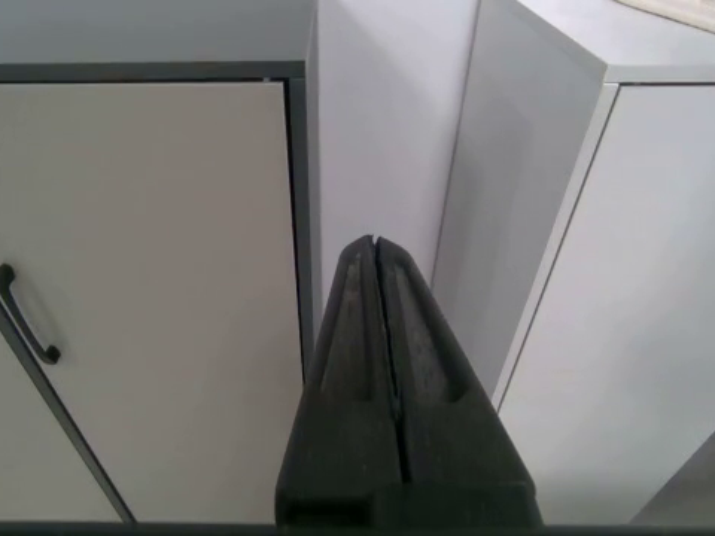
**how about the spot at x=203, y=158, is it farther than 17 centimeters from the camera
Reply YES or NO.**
YES

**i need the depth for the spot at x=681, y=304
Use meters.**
Around 0.398 meters.

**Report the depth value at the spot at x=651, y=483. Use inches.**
Estimated at 24.8 inches.

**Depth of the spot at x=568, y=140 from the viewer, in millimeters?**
Somewhere near 320 millimeters.

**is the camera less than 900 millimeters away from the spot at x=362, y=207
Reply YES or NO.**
YES

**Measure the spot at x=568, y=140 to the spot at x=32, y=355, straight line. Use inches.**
About 18.1 inches, straight-line.

